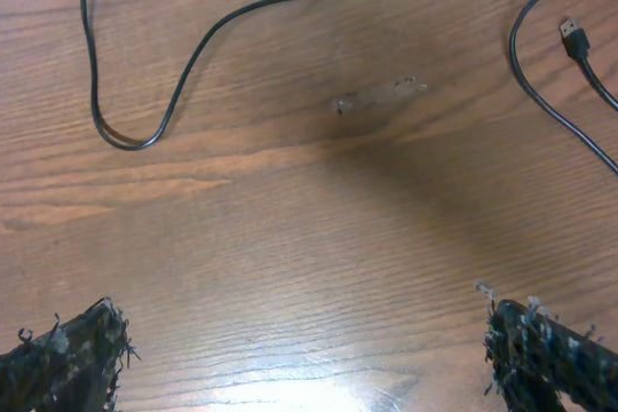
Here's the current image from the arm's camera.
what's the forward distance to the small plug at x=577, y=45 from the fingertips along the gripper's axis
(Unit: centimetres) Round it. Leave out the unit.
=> 25
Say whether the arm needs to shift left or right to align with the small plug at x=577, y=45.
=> right
